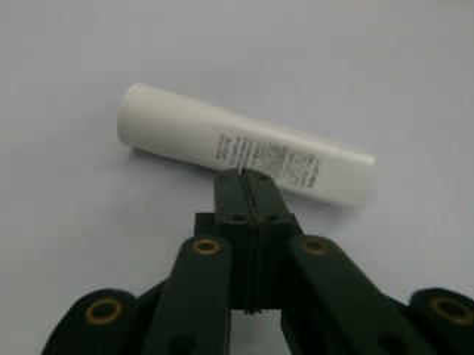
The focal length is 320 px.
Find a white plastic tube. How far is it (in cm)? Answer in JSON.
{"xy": [174, 126], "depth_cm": 12.0}
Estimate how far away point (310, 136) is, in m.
0.12
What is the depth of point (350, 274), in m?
0.06
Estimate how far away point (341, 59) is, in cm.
15.9
